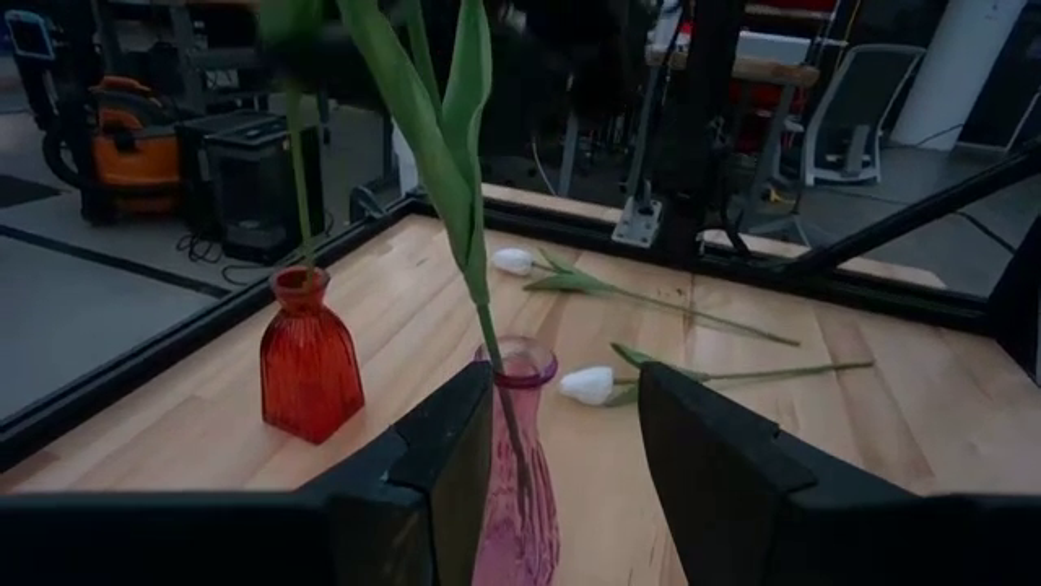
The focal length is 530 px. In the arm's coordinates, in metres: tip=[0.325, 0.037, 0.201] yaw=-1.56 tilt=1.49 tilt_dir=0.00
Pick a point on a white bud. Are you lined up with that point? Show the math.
White bud: pixel (588, 384)
Going straight down, the gripper lands: below the picture
Offset right in the picture ≈ 0.063 m
Offset up in the picture ≈ 0.266 m
Picture right, in the arm's axes = (cos(yaw), sin(yaw)) = (cos(-1.56), sin(-1.56)) = (0.011, -1.000)
Picture up, in the arm's axes = (-sin(yaw), cos(yaw)) = (1.000, 0.011)
Move = offset right × picture right + offset up × picture up = 0.063 × (0.011, -1.000) + 0.266 × (1.000, 0.011) = (0.267, -0.060) m
New position = tip + move = (0.325, 0.037) + (0.267, -0.060) = (0.592, -0.023) m
Length of the move = √(0.267² + (-0.060)²) = 0.274 m
Lined up (within 0.02 m)? 0.274 ≥ 0.02, so no
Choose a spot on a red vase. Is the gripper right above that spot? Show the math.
Red vase: pixel (309, 360)
Going straight down, the gripper lands: below the picture
Offset right in the picture ≈ -0.133 m
Offset up in the picture ≈ 0.199 m
Picture right, in the arm's axes = (cos(yaw), sin(yaw)) = (cos(-1.56), sin(-1.56)) = (0.011, -1.000)
Picture up, in the arm's axes = (-sin(yaw), cos(yaw)) = (1.000, 0.011)
Move = offset right × picture right + offset up × picture up = -0.133 × (0.011, -1.000) + 0.199 × (1.000, 0.011) = (0.198, 0.135) m
New position = tip + move = (0.325, 0.037) + (0.198, 0.135) = (0.523, 0.172) m
Length of the move = √(0.198² + 0.135²) = 0.240 m
Lined up (within 0.02 m)? 0.240 ≥ 0.02, so no
